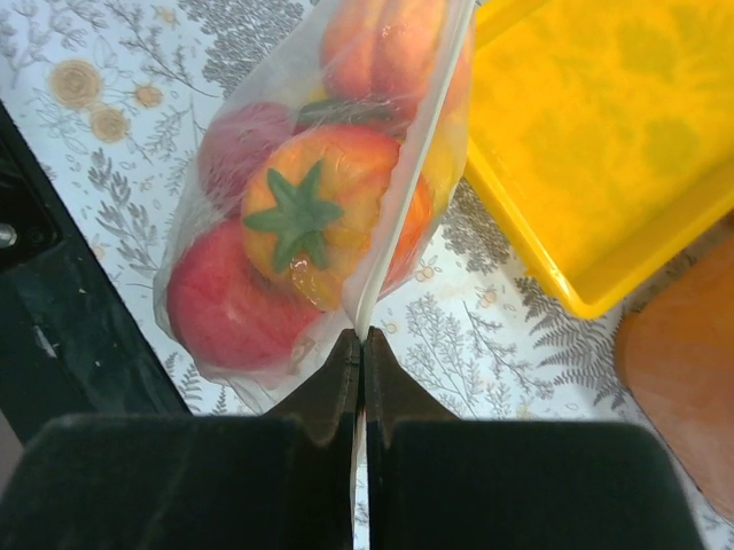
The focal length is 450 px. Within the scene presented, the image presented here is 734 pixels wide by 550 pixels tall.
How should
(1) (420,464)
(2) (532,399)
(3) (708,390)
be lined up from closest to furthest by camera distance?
(1) (420,464), (3) (708,390), (2) (532,399)

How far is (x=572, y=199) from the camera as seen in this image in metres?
0.409

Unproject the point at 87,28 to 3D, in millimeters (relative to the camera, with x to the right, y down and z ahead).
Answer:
(-226, -203, 359)

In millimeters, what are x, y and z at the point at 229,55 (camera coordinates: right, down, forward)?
(-115, -187, 373)

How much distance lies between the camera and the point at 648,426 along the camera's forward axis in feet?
1.384

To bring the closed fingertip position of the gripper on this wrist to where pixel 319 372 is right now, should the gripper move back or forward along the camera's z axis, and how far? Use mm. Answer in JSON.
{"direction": "back", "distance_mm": 47}

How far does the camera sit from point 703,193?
1.288 feet

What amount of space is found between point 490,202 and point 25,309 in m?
0.383

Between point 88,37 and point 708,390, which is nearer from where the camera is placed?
point 708,390

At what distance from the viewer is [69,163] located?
0.358m

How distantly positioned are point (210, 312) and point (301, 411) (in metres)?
0.125

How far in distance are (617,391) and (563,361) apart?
2.44 inches

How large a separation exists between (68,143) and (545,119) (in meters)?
0.406

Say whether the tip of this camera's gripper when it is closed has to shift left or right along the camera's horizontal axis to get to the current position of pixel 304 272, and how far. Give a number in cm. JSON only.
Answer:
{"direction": "left", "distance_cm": 2.3}

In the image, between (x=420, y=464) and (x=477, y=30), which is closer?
(x=420, y=464)

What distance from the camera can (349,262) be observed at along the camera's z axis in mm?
165

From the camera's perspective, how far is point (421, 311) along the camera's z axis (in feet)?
1.292

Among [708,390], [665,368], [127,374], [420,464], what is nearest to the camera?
[420,464]

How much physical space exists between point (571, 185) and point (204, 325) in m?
0.351

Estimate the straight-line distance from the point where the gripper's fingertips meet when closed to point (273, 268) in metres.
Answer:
0.055

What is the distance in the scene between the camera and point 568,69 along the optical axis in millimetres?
408

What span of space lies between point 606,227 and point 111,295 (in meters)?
0.435

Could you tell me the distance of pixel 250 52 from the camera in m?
0.375

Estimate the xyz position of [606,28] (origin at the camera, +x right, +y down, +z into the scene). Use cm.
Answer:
(22.1, -23.3, 41.2)

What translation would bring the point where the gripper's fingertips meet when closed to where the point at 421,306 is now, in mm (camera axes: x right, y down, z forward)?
(48, 4, 244)

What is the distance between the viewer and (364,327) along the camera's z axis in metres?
0.136

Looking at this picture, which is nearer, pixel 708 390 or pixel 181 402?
pixel 708 390
